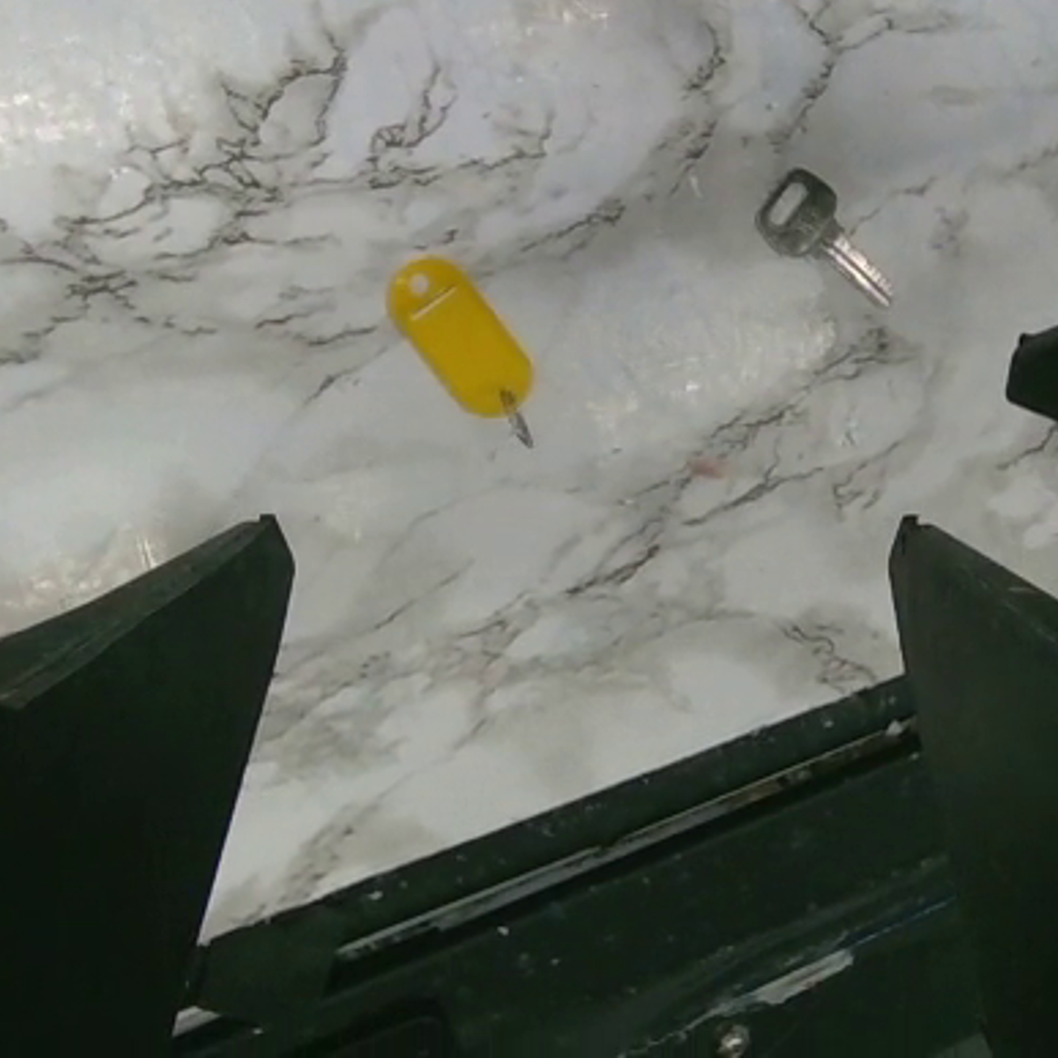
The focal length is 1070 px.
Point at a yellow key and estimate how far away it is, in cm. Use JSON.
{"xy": [441, 313], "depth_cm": 28.8}
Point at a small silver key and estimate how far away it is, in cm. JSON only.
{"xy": [799, 225], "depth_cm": 31.8}
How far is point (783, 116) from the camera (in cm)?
31.0
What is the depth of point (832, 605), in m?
0.35
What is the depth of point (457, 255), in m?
0.29
